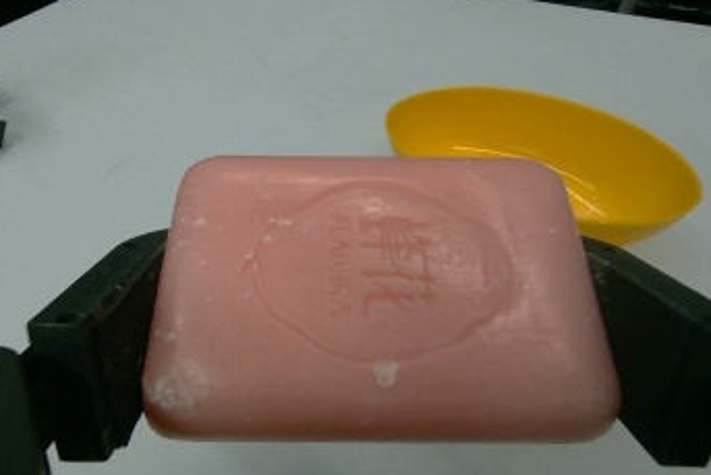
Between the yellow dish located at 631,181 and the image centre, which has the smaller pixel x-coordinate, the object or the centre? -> the centre
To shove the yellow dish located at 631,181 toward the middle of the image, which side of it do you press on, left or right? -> right
